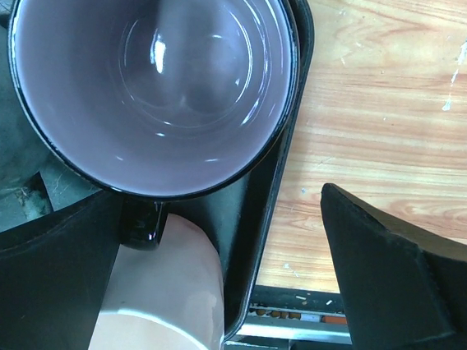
Counting only the direction the gripper points, the purple cup at pixel (154,62) is ahead of the jaw tips by 5.1 centimetres.
The side-to-side move that centers the gripper on the white cup at pixel (163,300) is 2.5 centimetres to the left.
